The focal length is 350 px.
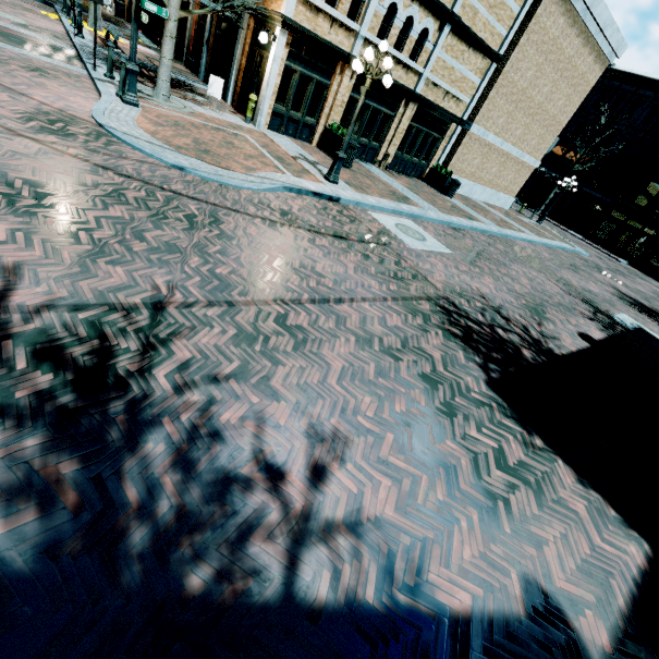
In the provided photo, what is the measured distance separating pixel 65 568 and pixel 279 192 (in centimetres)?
823

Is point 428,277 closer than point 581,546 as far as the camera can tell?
No

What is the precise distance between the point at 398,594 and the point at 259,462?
1408 mm

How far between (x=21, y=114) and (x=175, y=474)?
7660mm

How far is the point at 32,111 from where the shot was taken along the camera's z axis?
6.55 meters

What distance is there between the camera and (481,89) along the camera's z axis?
17.6 metres

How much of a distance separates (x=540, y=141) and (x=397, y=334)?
83.2 feet

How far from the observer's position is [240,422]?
3145 millimetres

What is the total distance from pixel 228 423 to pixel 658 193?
41526mm

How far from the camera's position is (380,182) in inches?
571

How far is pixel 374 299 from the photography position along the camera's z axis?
6.14 metres

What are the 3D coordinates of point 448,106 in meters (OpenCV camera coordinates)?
(5.84, -11.03, 17.34)

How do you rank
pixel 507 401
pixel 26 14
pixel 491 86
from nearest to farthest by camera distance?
pixel 507 401 < pixel 26 14 < pixel 491 86

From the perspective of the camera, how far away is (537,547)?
3.40 m

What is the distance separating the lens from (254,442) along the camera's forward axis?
9.97ft

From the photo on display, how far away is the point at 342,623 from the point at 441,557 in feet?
3.48

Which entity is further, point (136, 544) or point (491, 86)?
point (491, 86)

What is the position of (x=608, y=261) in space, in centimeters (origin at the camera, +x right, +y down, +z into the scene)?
(2114, -514, 2693)

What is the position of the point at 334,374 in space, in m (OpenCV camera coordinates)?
(0.06, 0.53, 4.17)

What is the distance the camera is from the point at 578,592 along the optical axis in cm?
320

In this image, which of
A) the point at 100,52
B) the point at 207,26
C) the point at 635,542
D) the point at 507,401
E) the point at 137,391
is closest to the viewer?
the point at 137,391

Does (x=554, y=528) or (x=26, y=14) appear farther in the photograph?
(x=26, y=14)

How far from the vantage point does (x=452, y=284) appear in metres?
8.41
